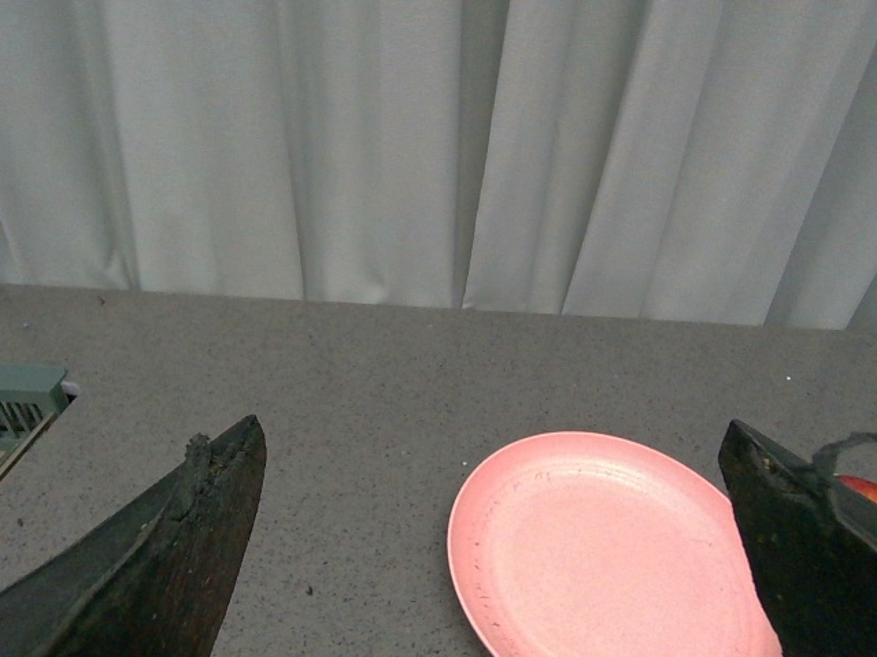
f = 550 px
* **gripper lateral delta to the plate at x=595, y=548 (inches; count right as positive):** 4.2
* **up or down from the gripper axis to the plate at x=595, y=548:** down
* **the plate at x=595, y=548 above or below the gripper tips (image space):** below
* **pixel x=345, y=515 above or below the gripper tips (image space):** below
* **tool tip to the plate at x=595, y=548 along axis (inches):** 7.6
